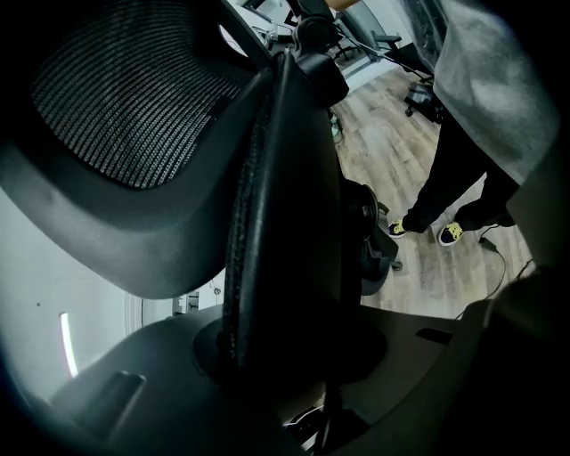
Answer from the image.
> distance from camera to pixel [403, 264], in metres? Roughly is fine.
0.69 m or so.
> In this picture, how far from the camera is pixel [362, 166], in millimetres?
About 1040 mm.
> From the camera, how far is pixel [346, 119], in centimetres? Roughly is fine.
Depth: 127 cm.
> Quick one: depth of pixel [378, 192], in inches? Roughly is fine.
36 in, roughly.
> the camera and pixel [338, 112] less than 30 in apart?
no
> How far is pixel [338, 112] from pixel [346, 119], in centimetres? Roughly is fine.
Just about 25 cm.
